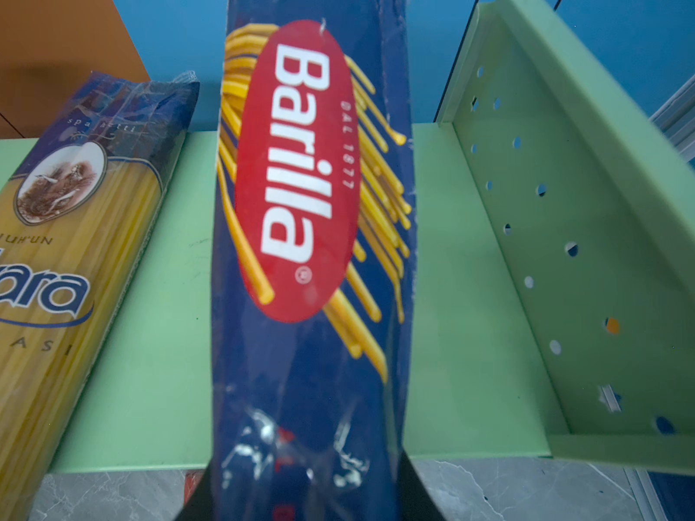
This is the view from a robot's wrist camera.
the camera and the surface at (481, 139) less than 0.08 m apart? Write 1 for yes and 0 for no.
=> 0
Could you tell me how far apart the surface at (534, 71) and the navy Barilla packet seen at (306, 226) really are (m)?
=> 0.141 m
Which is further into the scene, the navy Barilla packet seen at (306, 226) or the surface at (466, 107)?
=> The surface at (466, 107)
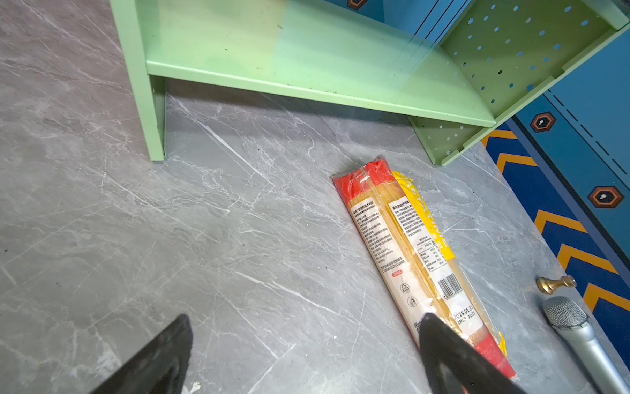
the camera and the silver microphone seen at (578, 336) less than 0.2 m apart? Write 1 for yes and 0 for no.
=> 0
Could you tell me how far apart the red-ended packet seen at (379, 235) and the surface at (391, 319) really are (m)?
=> 0.096 m
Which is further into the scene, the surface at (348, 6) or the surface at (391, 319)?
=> The surface at (348, 6)
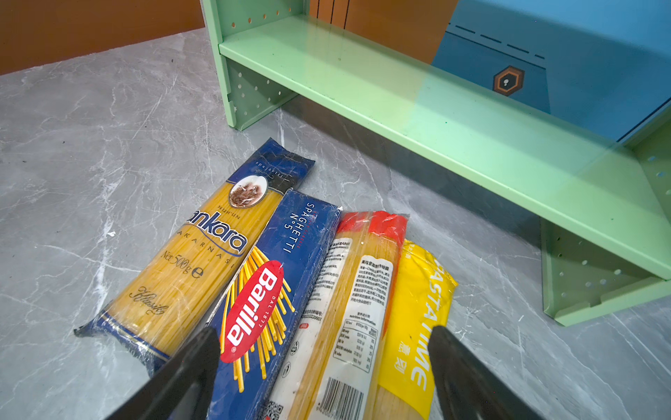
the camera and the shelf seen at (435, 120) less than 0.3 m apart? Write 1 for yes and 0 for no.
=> 1
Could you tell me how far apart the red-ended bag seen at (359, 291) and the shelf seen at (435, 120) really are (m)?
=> 0.190 m
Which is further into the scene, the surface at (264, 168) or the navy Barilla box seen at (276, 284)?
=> The surface at (264, 168)
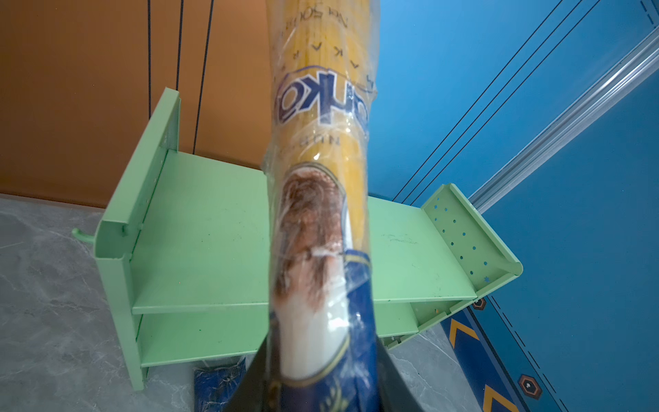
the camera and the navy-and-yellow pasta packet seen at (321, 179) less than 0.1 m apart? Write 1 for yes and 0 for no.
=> 1
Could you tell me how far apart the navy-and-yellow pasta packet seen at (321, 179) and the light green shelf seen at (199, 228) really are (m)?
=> 0.225 m
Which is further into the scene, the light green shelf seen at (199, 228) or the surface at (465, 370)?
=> The surface at (465, 370)
